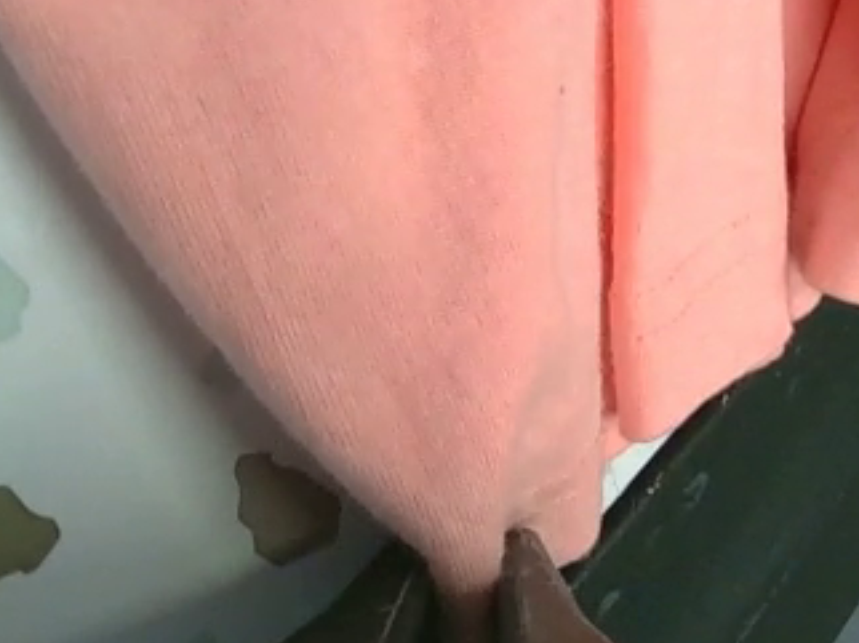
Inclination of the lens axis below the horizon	45°
